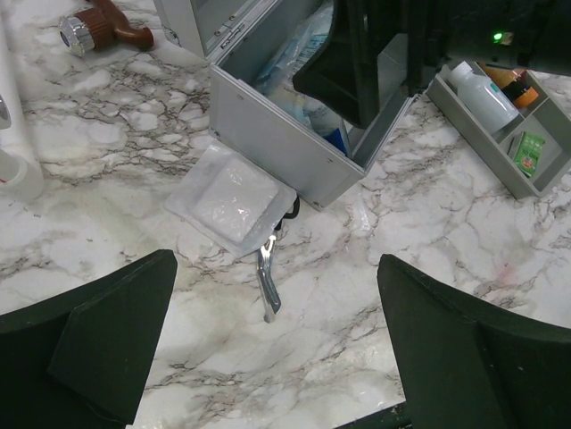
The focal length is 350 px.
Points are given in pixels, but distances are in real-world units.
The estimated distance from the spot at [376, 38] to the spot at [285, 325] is 27.8 centimetres.
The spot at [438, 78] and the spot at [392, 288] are 41.2 centimetres apart.
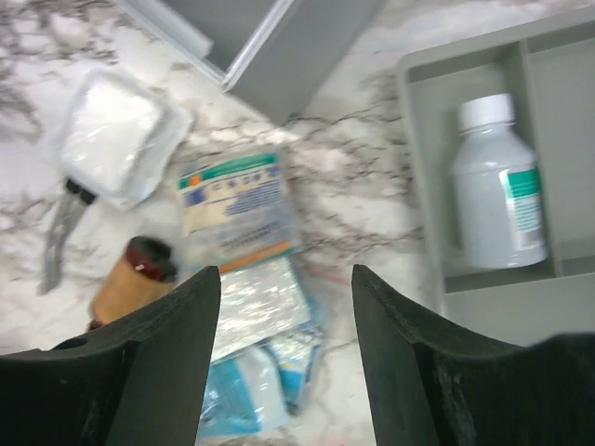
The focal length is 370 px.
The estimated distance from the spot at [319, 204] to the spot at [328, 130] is 5.4 centimetres.
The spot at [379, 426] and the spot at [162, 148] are 24.7 centimetres apart.
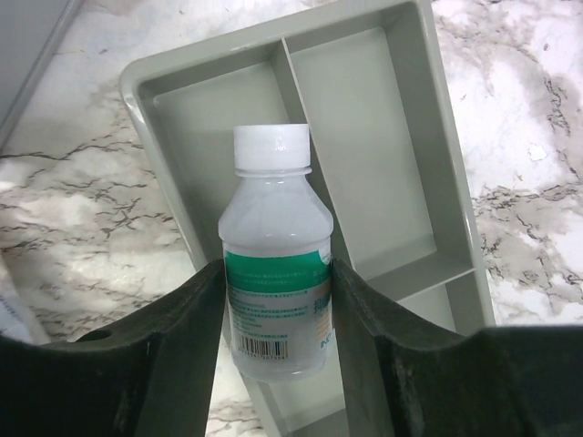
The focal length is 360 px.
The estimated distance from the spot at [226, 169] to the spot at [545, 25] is 21.1 centimetres.
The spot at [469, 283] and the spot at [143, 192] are 18.8 centimetres apart.
